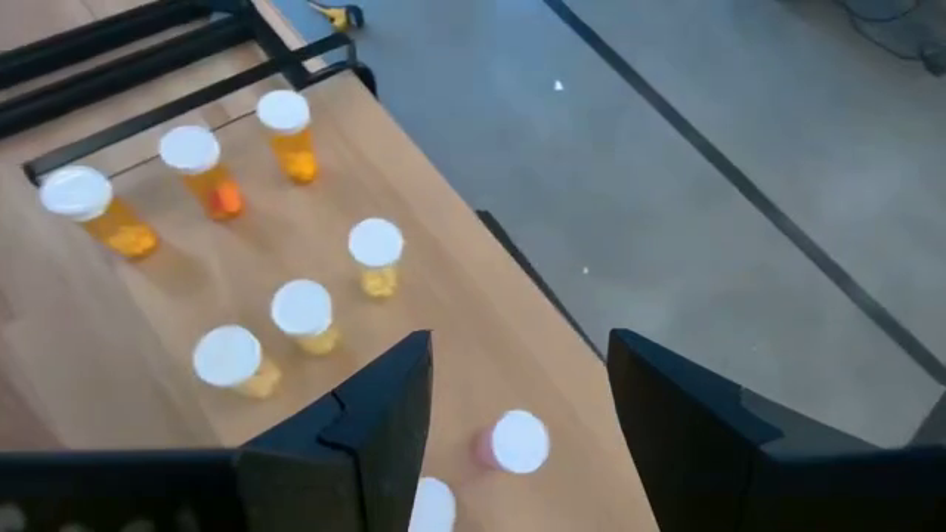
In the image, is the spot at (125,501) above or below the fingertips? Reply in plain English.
In the image, the spot at (125,501) is below the fingertips.
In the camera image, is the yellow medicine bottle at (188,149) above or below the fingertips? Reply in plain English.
The yellow medicine bottle at (188,149) appears above the fingertips in the camera image.
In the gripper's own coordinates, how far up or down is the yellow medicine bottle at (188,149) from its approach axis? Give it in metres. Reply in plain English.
The up/down offset of the yellow medicine bottle at (188,149) from the tool axis, in the gripper's own frame, is 0.026 m up.
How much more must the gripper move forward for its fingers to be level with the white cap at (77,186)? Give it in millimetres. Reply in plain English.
Depth-wise, along the approach, the white cap at (77,186) lies in front of the fingers by 128 mm.
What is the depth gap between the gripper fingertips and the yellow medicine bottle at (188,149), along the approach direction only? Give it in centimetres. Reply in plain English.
Along the tool axis, the yellow medicine bottle at (188,149) sits beyond the tool tip by 15.1 cm.
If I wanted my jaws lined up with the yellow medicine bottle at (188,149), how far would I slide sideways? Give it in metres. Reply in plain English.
The sideways correction needed to align the end effector with the yellow medicine bottle at (188,149) is 0.161 m left.
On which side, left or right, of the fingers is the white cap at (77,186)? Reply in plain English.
In this image, the white cap at (77,186) sits on the gripper's left.
